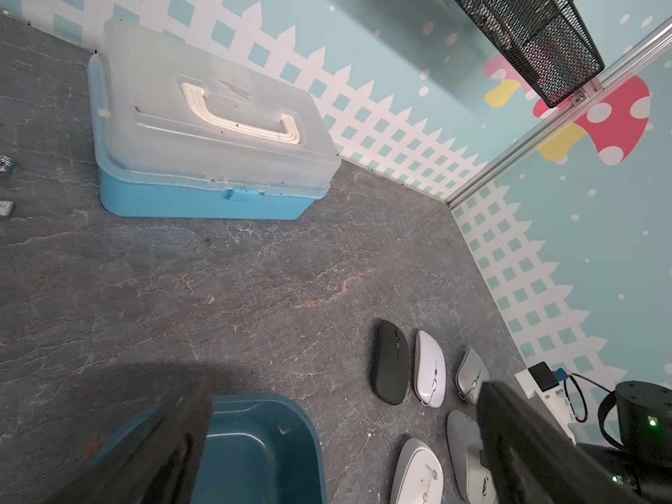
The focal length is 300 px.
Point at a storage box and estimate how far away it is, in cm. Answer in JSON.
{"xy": [215, 143], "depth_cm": 28.8}
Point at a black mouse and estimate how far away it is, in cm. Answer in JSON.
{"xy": [392, 360], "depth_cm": 41.5}
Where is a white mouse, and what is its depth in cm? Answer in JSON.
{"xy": [430, 371], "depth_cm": 44.9}
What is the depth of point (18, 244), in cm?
25.5
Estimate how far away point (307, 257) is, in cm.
45.1
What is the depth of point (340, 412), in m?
0.353
